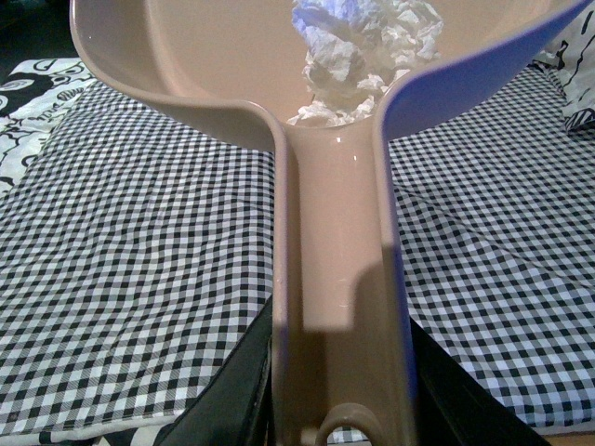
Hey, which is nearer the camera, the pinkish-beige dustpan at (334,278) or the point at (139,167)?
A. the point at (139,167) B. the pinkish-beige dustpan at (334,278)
B
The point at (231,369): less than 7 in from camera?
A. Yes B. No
A
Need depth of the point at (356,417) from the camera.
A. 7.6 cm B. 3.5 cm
A
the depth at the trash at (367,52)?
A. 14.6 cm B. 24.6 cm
A
